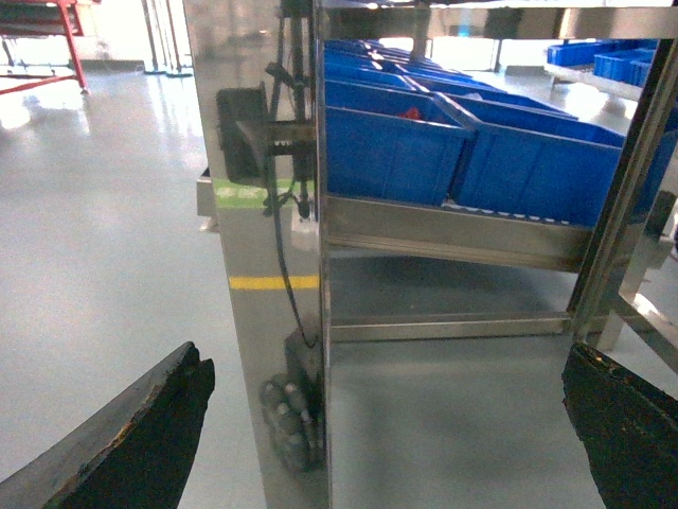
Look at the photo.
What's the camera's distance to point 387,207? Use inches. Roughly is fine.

approx. 32 in

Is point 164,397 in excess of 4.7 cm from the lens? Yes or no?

yes

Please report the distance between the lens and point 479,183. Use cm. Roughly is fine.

approx. 86 cm

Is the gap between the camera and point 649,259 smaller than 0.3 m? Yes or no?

no

